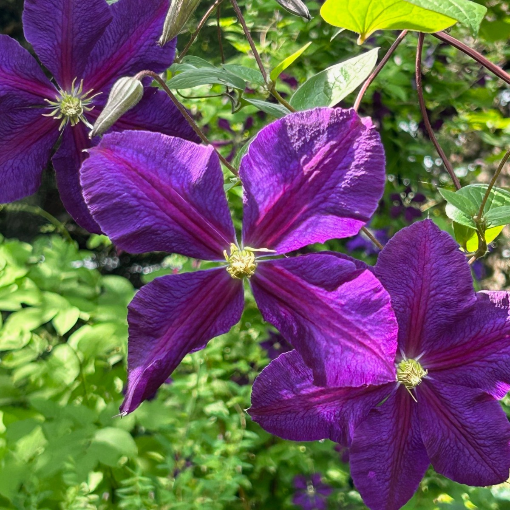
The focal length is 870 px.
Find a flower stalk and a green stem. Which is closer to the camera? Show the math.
Flower stalk: pixel (426, 115), depth ≈ 40.9 cm
Green stem: pixel (184, 114), depth ≈ 34.2 cm
Comparison: 34.2 < 40.9
Closer to the camera: green stem
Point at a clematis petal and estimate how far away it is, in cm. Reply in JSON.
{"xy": [158, 194], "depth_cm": 30.5}
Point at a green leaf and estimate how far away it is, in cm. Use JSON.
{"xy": [334, 81], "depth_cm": 36.0}
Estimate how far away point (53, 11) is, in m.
0.35
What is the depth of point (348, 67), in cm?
35.7
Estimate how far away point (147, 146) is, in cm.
29.7
